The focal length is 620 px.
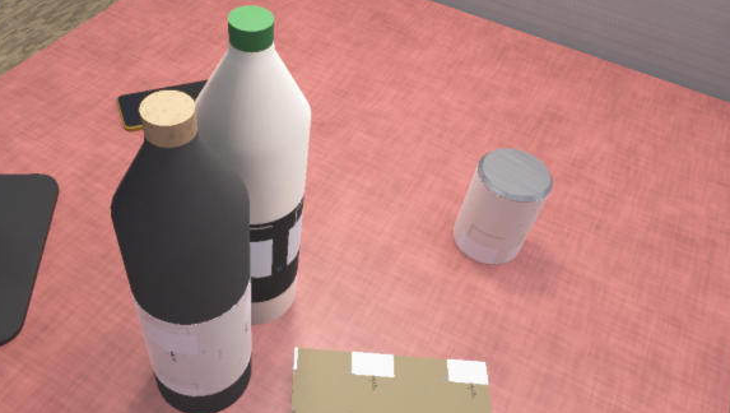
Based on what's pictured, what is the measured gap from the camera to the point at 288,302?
0.606 metres

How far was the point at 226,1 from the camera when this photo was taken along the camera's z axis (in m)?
0.972

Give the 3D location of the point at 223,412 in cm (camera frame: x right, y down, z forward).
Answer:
(-12.6, 18.2, 53.6)

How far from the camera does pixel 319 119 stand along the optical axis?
0.812 m

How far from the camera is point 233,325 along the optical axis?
17.67 inches

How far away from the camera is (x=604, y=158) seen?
83.0 cm

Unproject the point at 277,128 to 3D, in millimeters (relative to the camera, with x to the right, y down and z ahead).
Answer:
(-62, -55, 426)

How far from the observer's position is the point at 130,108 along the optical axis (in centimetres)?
76.7

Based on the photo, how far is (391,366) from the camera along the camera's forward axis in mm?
571

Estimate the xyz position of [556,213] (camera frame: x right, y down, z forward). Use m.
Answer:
(0.222, 0.008, 0.753)

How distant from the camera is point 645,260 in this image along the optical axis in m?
0.722

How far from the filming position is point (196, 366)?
462 mm
